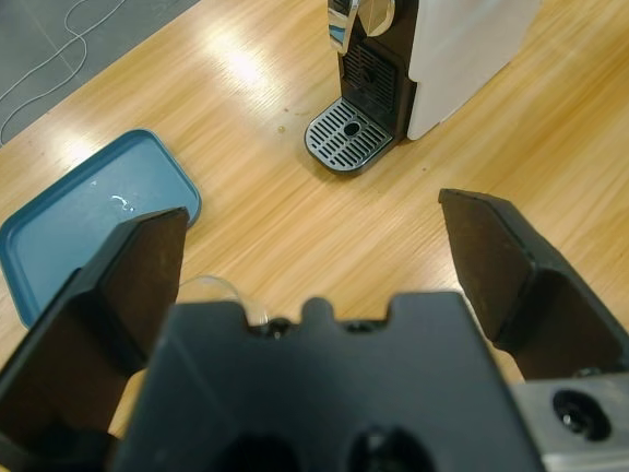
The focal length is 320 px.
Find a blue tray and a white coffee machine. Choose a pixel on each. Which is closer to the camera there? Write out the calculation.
Blue tray: pixel (131, 177), depth: about 41.1 cm
White coffee machine: pixel (428, 21), depth: about 22.8 cm
Compare the depths: 22.8 < 41.1
Closer: white coffee machine
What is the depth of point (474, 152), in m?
0.361
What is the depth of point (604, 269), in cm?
30.3
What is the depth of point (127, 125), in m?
0.443
